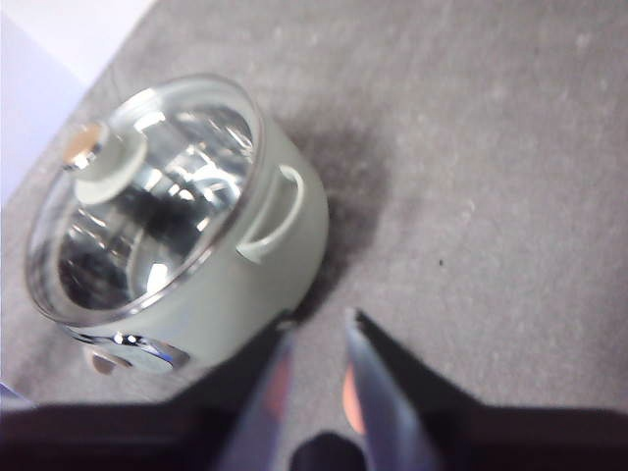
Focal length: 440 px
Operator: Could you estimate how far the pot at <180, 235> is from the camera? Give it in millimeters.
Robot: Close to 474 millimeters.
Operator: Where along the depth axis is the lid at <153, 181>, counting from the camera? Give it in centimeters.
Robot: Depth: 43.9 centimeters.
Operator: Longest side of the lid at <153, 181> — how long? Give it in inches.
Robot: Approximately 9.1 inches.
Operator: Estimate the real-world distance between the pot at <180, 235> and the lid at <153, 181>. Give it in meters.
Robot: Best guess: 0.066 meters.
